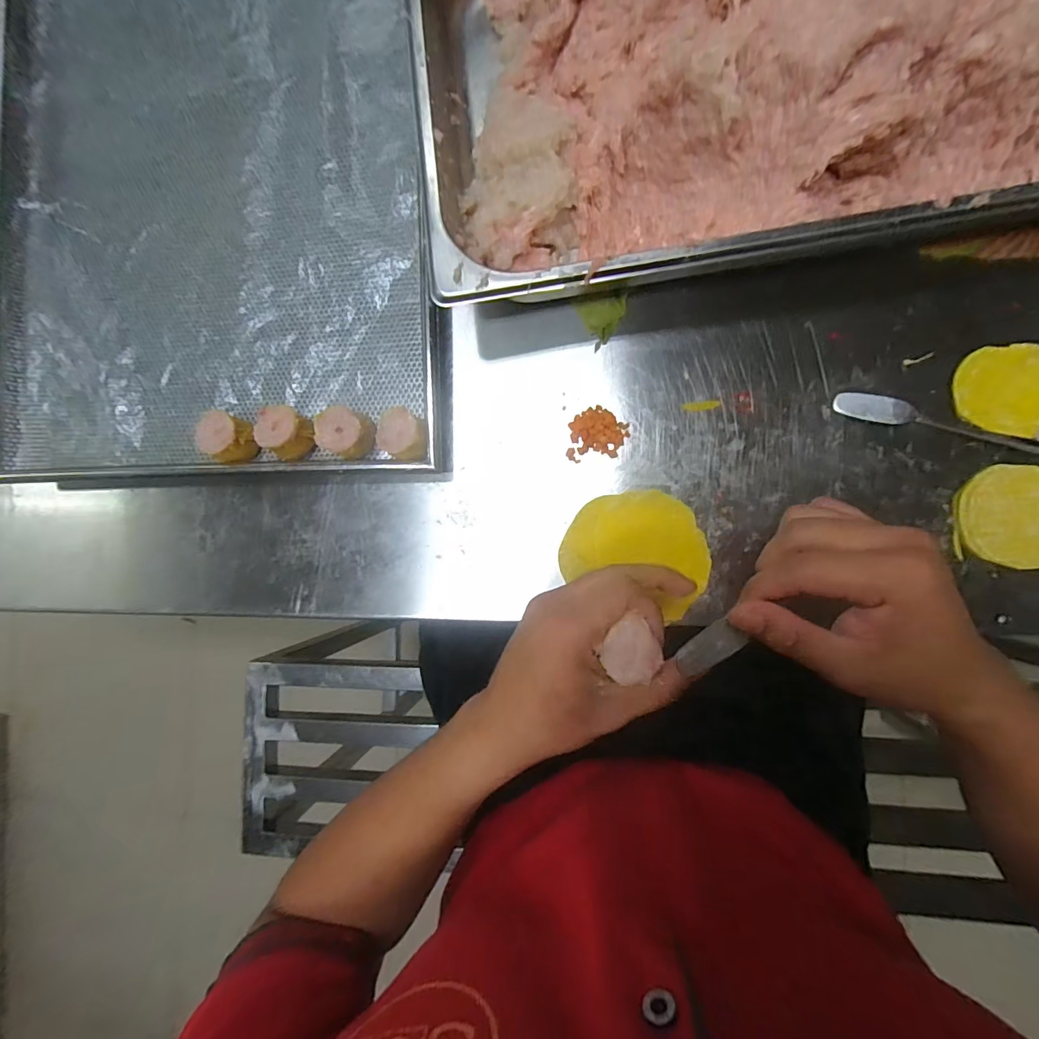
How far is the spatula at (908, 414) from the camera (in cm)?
33.6
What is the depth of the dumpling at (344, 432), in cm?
38.6
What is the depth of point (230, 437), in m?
0.375
